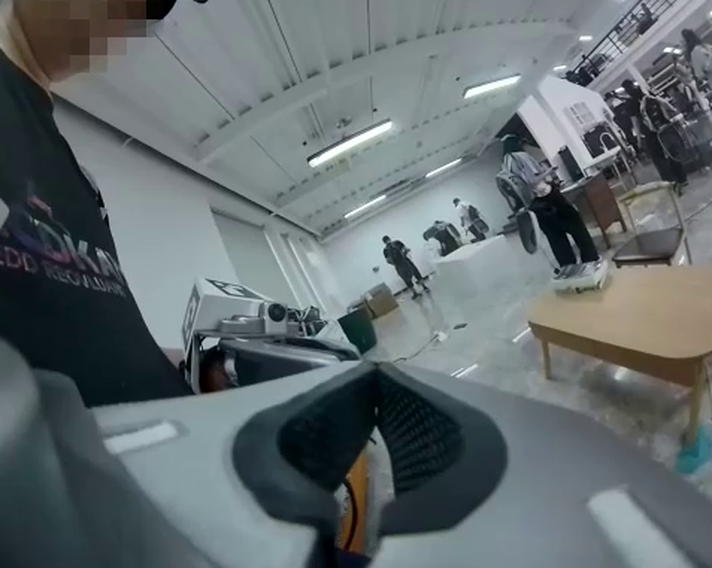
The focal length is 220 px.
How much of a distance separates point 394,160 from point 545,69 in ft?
11.614

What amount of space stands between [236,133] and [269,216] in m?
1.967

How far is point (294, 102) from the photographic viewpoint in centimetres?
163.3

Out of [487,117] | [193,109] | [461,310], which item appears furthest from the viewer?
[487,117]

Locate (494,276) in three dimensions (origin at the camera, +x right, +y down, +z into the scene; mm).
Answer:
(1985, -63, 2885)

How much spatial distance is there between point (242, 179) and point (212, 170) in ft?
2.444

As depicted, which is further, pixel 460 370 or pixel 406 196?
pixel 406 196

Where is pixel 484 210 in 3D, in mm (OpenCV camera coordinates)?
(3207, -1774, 4874)

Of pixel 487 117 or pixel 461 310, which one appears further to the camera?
pixel 487 117

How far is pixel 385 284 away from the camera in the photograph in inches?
208.94

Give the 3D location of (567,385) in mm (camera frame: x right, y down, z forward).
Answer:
(1121, 603, 889)

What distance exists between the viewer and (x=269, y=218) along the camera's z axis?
365.8 centimetres

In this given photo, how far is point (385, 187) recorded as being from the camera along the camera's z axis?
4882 millimetres

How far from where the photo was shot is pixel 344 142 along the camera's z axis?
7.911 ft

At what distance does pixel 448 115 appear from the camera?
3.256 m

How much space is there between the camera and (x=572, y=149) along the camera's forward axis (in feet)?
8.770

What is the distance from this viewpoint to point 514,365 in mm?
1338

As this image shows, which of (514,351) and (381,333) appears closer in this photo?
(514,351)

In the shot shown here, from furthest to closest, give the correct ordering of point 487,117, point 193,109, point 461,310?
1. point 487,117
2. point 461,310
3. point 193,109

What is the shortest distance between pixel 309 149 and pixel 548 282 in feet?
11.295

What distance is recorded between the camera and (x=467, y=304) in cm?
292.8

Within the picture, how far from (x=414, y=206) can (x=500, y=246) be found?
8.860ft

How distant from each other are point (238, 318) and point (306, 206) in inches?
185.73
